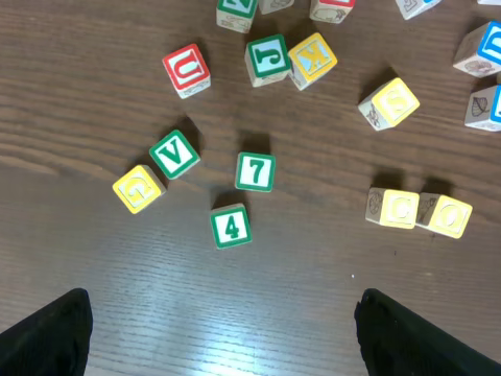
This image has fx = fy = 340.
> The yellow cube seen at column 139, row 188 should sit in the middle of the final image. Trimming is not allowed, only adding canvas: which side, right or left?
left
> Suppose a tracker confused the two and placed the green cube seen at column 173, row 155 at the blue-edged cube seen at column 498, row 108's location. In the image, is its error toward the left or right?
right
> A cursor meant for the blue-edged cube seen at column 498, row 108 was placed on the green cube seen at column 173, row 155 by mistake. Which direction, as seen in this photo, corrects it: left or right?
right
> If someone blew on the yellow cube seen at column 139, row 188 from the side facing the middle of the photo, which way would it drift in the image, right or left?
left
